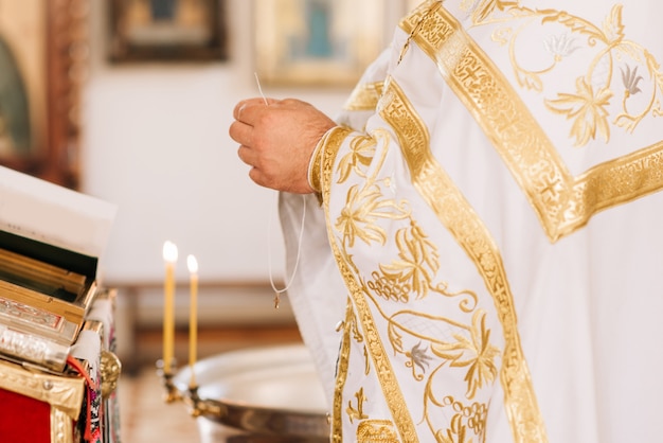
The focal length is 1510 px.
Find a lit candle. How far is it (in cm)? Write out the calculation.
Pixel: (193, 317)
Opposite edges: (192, 387), (193, 255)
Size in the image = sqrt((193 - 192)^2 + (387 - 255)^2) = 132 px
True size: about 17.2 cm
Distance from the camera = focal length * true size / size in the image = 1510 * 17.2 / 132 = 196.8 cm
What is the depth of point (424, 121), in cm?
154.1
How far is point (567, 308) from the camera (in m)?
1.461
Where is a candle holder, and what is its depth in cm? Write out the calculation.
Pixel: (184, 395)
Opposite edges: (156, 365), (217, 414)
Size in the image = sqrt((217 - 156)^2 + (414 - 365)^2) = 78 px
True size: about 10.4 cm
Distance from the camera = focal length * true size / size in the image = 1510 * 10.4 / 78 = 201.3 cm
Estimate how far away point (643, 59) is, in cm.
150.5
